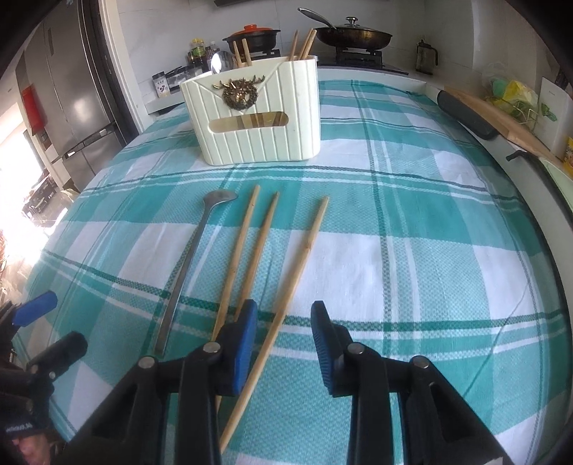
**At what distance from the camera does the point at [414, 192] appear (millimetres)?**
200 millimetres

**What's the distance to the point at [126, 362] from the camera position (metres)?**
0.125 metres

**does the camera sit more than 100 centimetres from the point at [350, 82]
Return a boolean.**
false

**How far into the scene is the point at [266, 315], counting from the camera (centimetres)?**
14.4 centimetres

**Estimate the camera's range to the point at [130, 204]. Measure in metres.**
0.255 metres

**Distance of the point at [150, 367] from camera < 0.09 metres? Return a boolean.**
true

